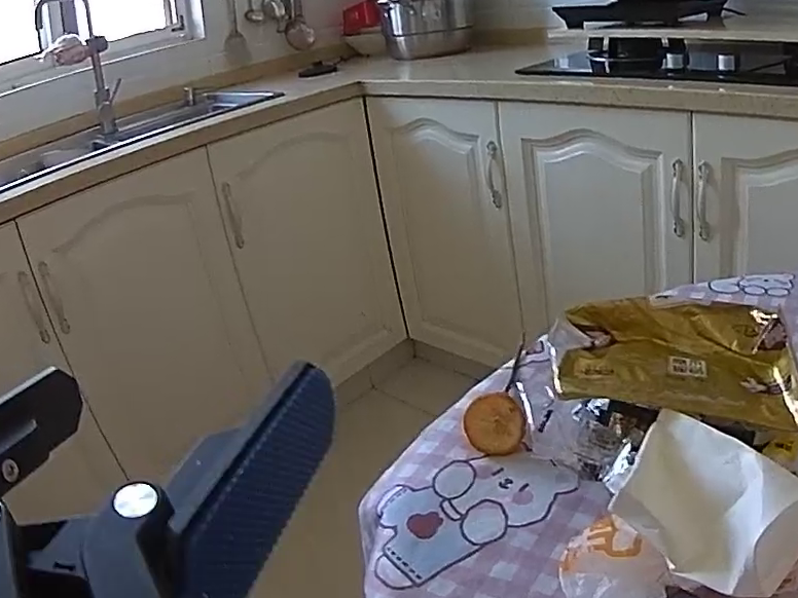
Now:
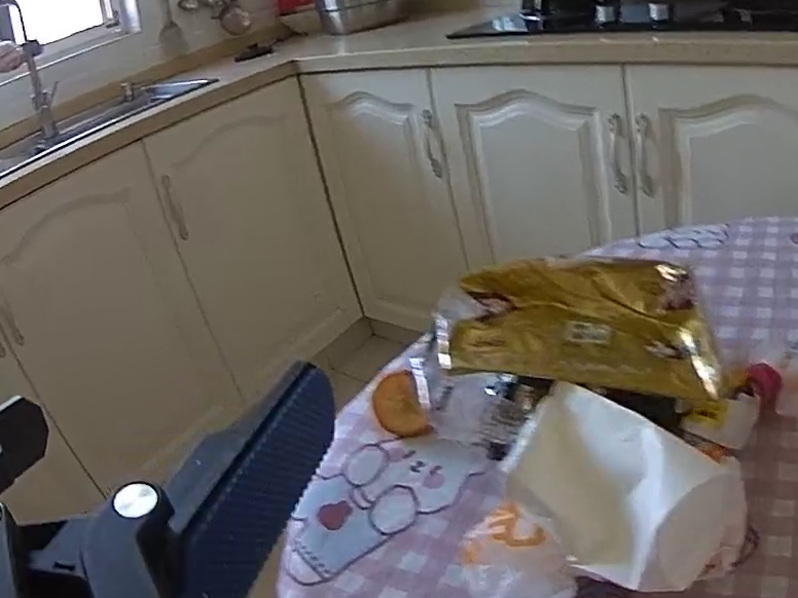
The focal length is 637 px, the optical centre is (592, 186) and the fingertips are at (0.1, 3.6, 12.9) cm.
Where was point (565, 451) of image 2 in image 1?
[670, 471]
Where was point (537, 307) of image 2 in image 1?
[637, 342]
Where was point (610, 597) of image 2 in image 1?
out of view
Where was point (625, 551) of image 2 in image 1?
[723, 561]
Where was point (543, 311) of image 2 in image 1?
[644, 346]
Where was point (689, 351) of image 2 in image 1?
[779, 388]
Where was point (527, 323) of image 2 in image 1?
[633, 355]
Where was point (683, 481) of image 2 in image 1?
[779, 500]
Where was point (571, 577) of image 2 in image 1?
[663, 587]
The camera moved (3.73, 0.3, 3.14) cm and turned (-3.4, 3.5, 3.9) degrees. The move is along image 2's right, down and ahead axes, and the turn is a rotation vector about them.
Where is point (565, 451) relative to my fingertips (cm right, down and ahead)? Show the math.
Match in image 1: (670, 471)
Lens distortion: too large to triangulate
Estimated depth ≈ 23.8 cm
Right of the camera ≈ -1.1 cm
Down from the camera ≈ 10.6 cm
From the fingertips = (right, down, depth) - fingertips = (-1.1, 10.6, 23.8) - (0.1, 3.6, 12.9) = (-1.2, 7.0, 10.9) cm
Between the fingers? no
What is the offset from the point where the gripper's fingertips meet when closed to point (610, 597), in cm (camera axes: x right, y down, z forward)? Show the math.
Match in image 1: out of view, so can't triangulate
Estimated depth ≈ 24.0 cm
Right of the camera ≈ 0.8 cm
Down from the camera ≈ 18.3 cm
From the fingertips = (right, down, depth) - fingertips = (0.8, 18.3, 24.0) - (0.1, 3.6, 12.9) = (0.7, 14.7, 11.1) cm
Between the fingers? no
